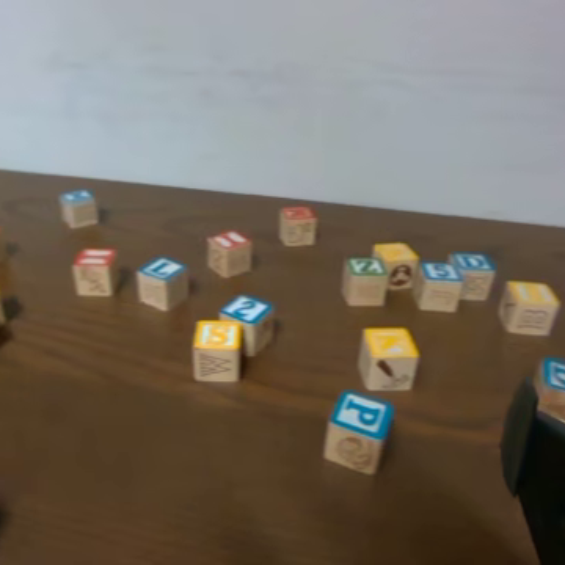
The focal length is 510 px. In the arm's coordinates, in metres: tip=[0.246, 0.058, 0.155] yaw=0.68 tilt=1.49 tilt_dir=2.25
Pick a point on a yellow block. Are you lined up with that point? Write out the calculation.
Yellow block: at (220, 335)
Spot straight below the gripper: below the image
Offset right in the image ≈ -0.018 m
Offset up in the image ≈ 0.216 m
Image right, in the arm's axes = (cos(yaw), sin(yaw)) = (cos(0.68), sin(0.68)) = (0.778, 0.629)
Image up, in the arm's axes = (-sin(yaw), cos(yaw)) = (-0.629, 0.778)
Move = offset right × image right + offset up × image up = -0.018 × (0.778, 0.629) + 0.216 × (-0.629, 0.778) = (-0.150, 0.157) m
Goal = tip + move = (0.246, 0.058) + (-0.150, 0.157) = (0.096, 0.215) m
Distance to move = √((-0.150)² + 0.157²) = 0.217 m
Lined up (within 0.02 m)? 0.217 ≥ 0.02, so no
